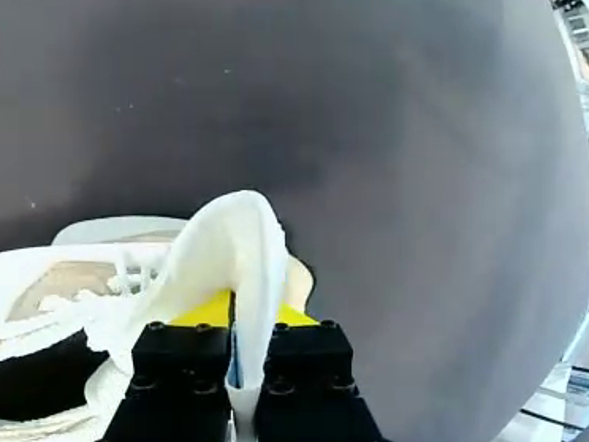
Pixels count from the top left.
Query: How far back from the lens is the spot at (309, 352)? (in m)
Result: 0.083 metres
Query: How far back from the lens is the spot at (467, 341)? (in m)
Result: 0.279 metres
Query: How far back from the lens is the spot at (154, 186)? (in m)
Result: 0.157 metres
